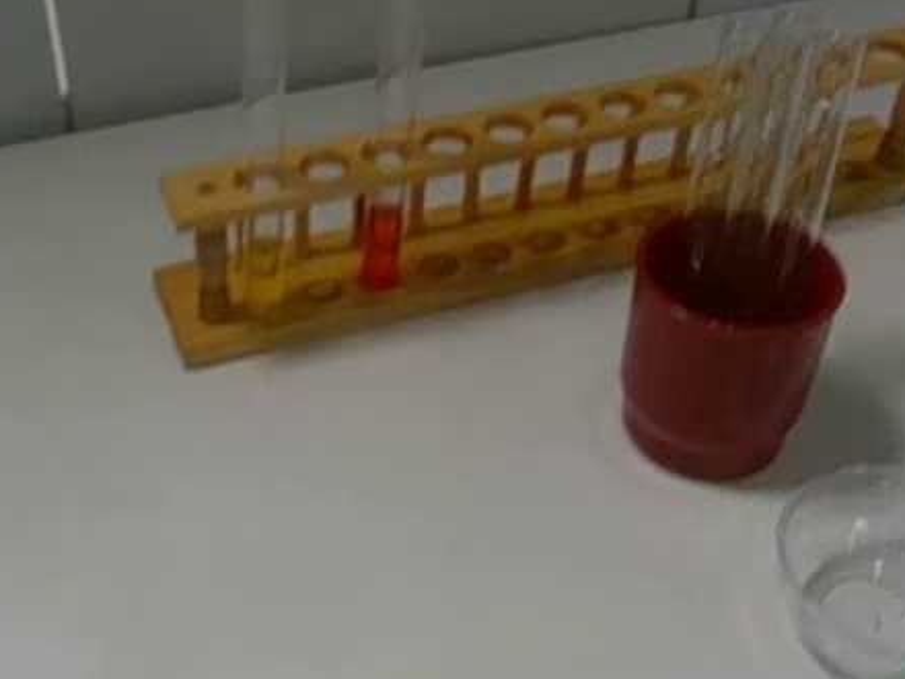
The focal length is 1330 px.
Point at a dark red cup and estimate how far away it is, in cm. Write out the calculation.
Pixel: (720, 334)
Edges: (628, 335), (816, 372)
Apparent size = √((816 - 628)² + (372 - 335)²) = 192 px
True size ≈ 7.3 cm
Depth = focal length × true size / apparent size = 1330 × 7.3 / 192 = 50.6 cm
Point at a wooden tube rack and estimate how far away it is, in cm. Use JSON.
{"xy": [511, 155], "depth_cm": 57.9}
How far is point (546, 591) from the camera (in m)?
0.51
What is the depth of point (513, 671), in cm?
48.3
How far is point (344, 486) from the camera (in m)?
0.55
